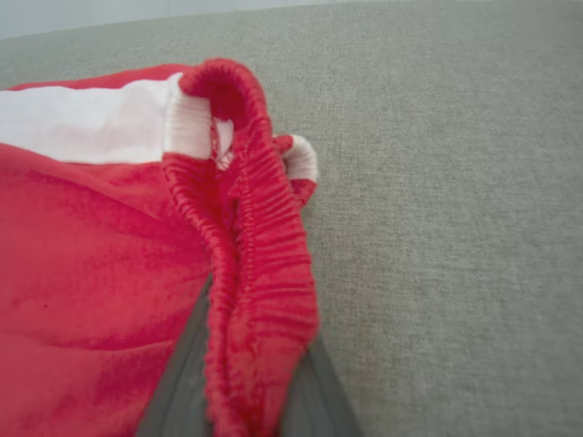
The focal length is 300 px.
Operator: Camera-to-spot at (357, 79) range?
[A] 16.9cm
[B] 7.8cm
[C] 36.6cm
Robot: [A] 16.9cm
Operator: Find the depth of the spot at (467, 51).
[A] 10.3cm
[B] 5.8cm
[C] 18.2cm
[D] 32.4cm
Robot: [C] 18.2cm
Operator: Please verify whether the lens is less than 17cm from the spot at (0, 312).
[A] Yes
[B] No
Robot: [A] Yes
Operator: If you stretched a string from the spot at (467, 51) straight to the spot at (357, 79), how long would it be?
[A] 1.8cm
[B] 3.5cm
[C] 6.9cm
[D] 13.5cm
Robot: [C] 6.9cm
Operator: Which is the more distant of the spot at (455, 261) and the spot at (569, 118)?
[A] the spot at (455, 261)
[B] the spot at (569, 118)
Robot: [B] the spot at (569, 118)
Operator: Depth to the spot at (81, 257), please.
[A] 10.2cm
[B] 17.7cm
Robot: [A] 10.2cm
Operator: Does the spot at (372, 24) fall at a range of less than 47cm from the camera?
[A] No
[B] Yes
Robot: [B] Yes
